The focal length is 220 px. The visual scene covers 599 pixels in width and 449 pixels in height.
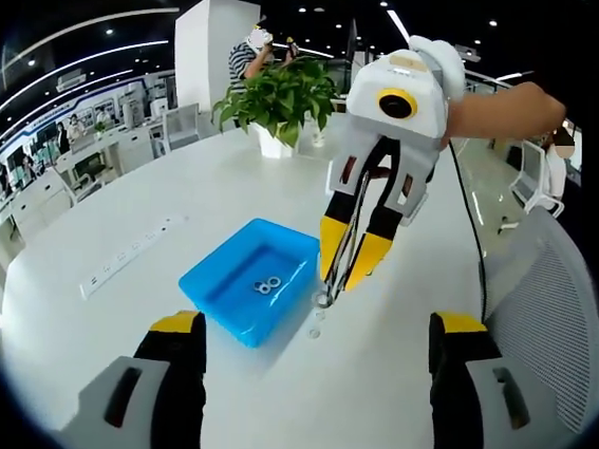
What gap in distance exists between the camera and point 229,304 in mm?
277

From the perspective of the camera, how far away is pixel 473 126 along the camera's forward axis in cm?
17.8

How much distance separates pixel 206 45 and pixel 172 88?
2.894 meters

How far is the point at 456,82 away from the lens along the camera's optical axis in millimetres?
99

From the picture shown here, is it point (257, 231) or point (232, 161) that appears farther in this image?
point (232, 161)

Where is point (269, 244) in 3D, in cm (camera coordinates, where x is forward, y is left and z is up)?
(36.1, 4.8, -3.3)

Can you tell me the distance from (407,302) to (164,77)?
6.182 meters

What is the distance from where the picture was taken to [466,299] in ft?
0.828

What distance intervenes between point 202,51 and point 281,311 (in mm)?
3339

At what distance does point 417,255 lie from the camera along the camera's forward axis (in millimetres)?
340

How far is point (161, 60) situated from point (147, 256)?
19.070 feet

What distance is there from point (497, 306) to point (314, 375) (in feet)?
0.974

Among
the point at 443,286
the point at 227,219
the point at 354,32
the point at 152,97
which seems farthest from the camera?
the point at 152,97

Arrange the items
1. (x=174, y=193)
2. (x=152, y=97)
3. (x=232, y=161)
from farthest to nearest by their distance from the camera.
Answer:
(x=152, y=97) > (x=232, y=161) > (x=174, y=193)

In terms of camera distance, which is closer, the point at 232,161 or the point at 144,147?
the point at 232,161

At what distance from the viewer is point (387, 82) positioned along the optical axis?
0.109m

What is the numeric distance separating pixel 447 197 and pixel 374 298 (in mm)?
406

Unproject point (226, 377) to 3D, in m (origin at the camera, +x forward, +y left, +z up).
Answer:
(0.196, 0.084, -0.170)

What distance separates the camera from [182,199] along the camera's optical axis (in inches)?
20.57

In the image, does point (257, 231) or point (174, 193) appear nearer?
point (257, 231)

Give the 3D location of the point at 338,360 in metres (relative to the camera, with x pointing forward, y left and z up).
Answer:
(0.214, -0.041, -0.153)

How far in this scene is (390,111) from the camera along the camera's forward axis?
0.408ft

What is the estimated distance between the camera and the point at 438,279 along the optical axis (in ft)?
0.960
